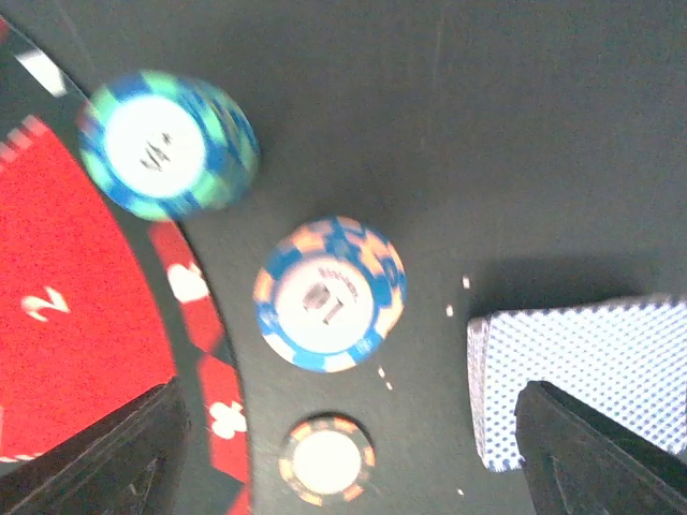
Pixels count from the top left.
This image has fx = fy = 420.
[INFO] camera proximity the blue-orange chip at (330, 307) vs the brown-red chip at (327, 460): blue-orange chip
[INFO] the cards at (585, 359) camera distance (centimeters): 15.8
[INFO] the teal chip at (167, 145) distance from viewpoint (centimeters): 12.1
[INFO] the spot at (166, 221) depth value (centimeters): 16.4
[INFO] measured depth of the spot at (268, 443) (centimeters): 17.8
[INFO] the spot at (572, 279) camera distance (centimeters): 17.8
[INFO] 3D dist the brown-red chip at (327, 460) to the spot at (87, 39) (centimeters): 19.2
